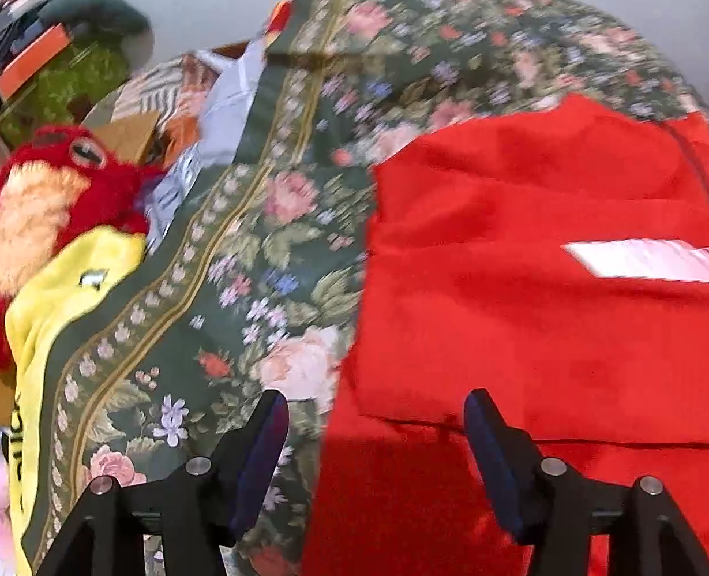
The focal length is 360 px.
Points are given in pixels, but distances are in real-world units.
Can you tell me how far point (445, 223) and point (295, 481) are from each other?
0.18 meters

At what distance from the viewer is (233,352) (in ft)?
0.71

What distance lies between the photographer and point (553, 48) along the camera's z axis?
0.33 meters

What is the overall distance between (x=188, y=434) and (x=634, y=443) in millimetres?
228

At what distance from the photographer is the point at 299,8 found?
12.04 inches

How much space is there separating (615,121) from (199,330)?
1.226ft

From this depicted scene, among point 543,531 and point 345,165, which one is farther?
point 345,165

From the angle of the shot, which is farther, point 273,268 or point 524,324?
point 273,268

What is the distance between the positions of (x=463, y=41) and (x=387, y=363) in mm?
339

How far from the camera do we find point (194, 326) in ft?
0.73

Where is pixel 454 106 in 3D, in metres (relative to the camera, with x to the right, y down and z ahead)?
(0.102, -0.192, 0.327)

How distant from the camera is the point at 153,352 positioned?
7.38 inches

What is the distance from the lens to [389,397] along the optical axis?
166 millimetres

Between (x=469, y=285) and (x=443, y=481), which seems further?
(x=469, y=285)

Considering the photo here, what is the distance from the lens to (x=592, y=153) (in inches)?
8.57

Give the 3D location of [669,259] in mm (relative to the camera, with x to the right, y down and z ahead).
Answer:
(183, -20, 145)

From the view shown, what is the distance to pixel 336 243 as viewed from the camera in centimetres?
27.1

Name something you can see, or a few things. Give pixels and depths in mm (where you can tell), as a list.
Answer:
- red plush parrot (29,224)
- large red garment (577,327): 159 mm
- yellow cloth (64,305)
- green floral bedspread (261,235): 269 mm
